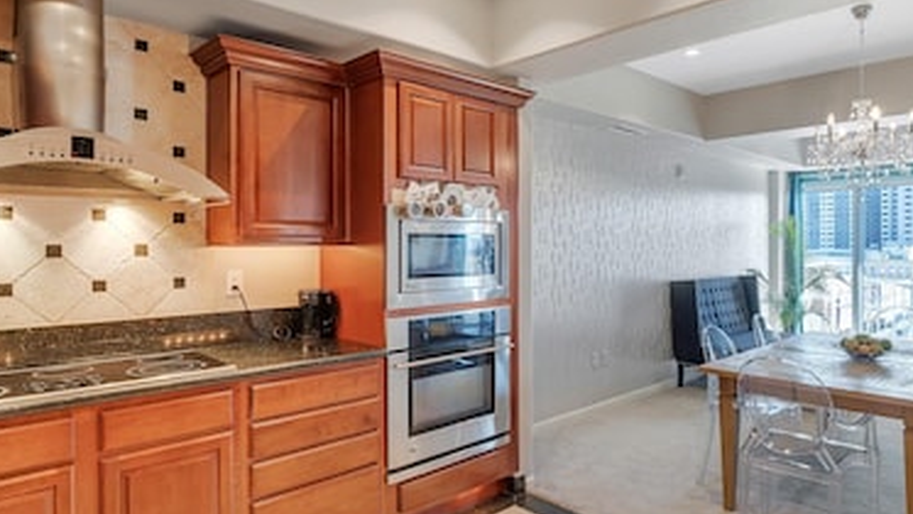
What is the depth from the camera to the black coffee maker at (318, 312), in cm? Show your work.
Edges: (318, 289), (318, 340)
Physical size across the line of sight ≈ 26.3 cm
Size in pixels = 340 - 289 = 51 px
Focal length ≈ 580 px
Depth = focal length × physical size / size in pixels = 580 × 26.3 / 51 = 299.1 cm
